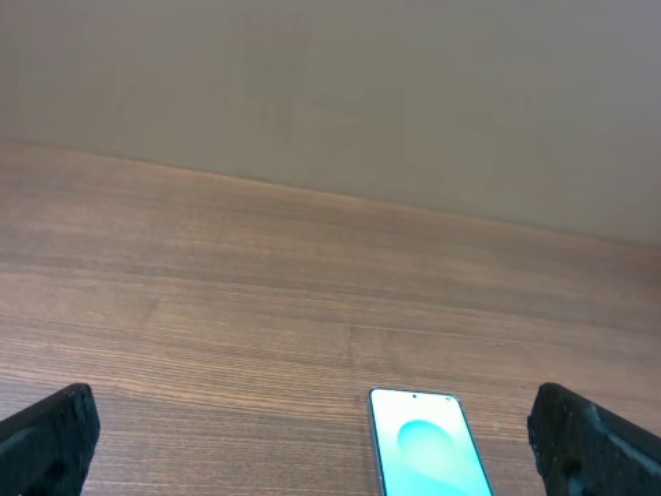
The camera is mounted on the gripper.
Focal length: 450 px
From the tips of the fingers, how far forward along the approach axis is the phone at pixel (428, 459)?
Estimated 12.8 centimetres.

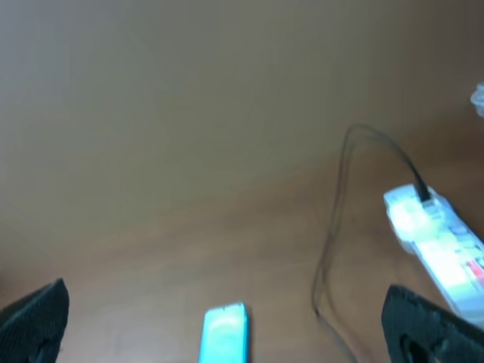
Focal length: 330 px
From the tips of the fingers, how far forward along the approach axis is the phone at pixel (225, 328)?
Estimated 26.1 centimetres.

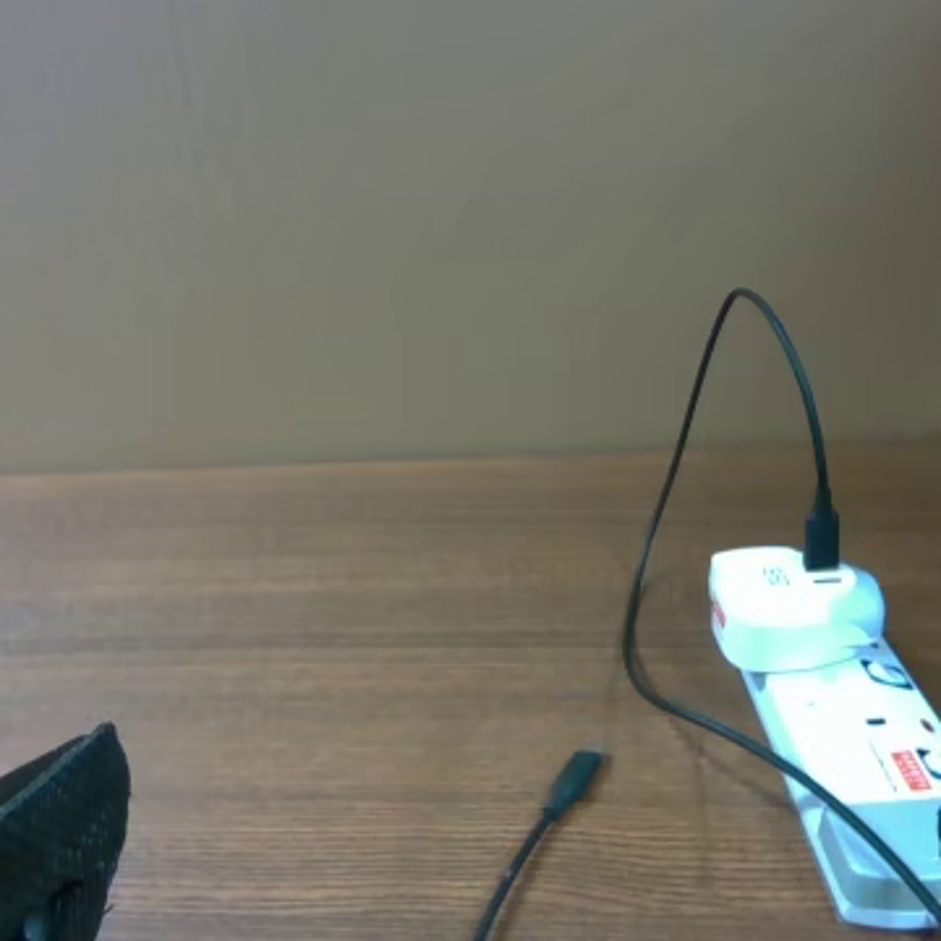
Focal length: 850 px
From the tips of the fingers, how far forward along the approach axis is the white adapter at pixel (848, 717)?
Estimated 18.6 centimetres.

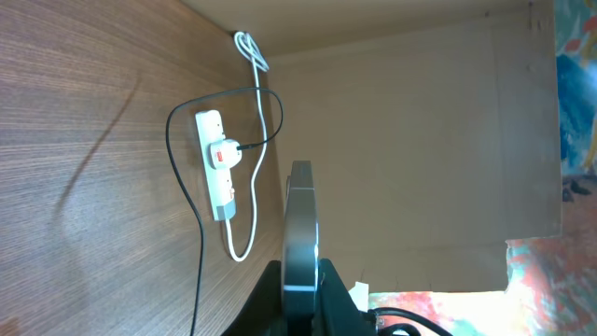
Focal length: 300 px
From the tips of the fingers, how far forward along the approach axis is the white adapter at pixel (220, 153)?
Estimated 40.4 centimetres.

